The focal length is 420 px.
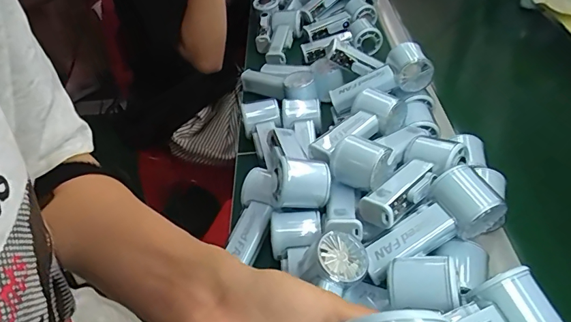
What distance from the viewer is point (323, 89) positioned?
692 millimetres

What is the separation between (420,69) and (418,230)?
0.280m

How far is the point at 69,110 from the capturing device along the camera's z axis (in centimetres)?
31.8

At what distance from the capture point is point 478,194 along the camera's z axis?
1.351 feet

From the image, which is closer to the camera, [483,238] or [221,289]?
[221,289]

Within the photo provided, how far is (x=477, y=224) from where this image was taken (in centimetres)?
41.4

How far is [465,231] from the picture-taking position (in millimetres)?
411

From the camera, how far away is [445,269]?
1.263 feet

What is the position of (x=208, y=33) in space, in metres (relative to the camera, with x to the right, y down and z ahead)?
(-0.136, -0.224, 0.733)

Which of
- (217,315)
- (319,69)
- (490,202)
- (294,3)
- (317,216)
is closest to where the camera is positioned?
(217,315)

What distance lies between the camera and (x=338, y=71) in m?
0.693

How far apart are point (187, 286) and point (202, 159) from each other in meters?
0.776

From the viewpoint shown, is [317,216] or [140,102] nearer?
[317,216]

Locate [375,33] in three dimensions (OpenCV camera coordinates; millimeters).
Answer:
(168, -240, 782)

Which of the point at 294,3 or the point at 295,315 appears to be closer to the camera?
the point at 295,315

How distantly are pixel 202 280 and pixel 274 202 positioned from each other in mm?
303

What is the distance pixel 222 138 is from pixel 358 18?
39.8 cm

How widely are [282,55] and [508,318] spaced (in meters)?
0.607

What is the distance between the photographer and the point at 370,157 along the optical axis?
18.69 inches

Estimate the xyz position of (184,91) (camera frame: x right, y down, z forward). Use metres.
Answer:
(-0.230, -0.157, 0.947)

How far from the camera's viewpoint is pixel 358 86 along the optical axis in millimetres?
605

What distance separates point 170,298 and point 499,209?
330 mm

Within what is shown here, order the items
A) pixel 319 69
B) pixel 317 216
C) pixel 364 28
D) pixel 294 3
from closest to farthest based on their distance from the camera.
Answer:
pixel 317 216, pixel 319 69, pixel 364 28, pixel 294 3
